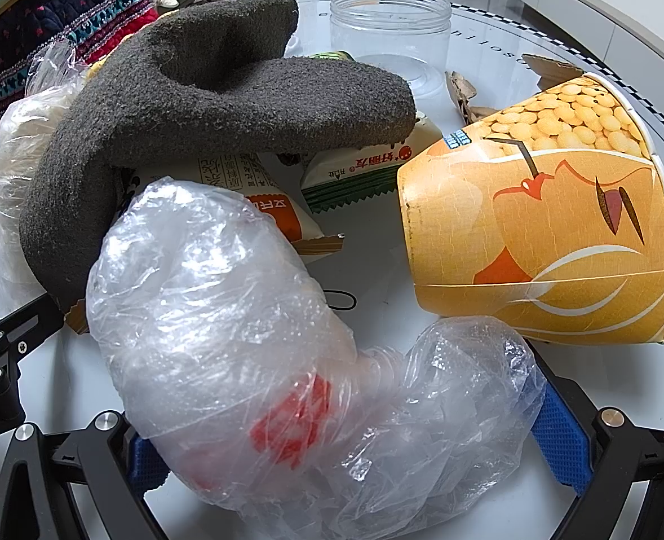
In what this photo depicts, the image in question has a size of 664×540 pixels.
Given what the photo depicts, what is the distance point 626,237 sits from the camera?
0.226 ft

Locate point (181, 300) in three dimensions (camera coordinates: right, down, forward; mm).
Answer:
(-30, 6, 64)

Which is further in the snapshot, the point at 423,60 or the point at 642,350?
the point at 423,60

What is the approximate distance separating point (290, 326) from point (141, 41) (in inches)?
3.60

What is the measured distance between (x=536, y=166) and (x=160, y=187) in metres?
0.097

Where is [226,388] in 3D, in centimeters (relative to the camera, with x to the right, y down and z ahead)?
(-1.9, 2.1, 5.7)

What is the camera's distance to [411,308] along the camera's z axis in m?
0.125

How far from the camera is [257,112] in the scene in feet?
0.273

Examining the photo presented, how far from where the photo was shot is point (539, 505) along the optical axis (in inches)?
3.14

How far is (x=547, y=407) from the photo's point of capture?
0.077m

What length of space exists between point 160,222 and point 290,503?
0.226 ft

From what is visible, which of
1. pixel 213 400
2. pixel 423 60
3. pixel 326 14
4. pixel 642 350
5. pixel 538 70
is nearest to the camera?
pixel 213 400

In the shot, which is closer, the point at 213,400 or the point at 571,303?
the point at 213,400

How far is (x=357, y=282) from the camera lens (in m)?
0.132

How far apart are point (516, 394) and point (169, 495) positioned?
0.115 metres

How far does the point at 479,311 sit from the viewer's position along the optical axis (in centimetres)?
8.9

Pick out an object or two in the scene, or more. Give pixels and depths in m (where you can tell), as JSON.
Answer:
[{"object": "crumpled clear bag", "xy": [248, 349]}, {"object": "desk", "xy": [530, 518], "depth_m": 0.078}]

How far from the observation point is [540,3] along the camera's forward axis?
115.0cm
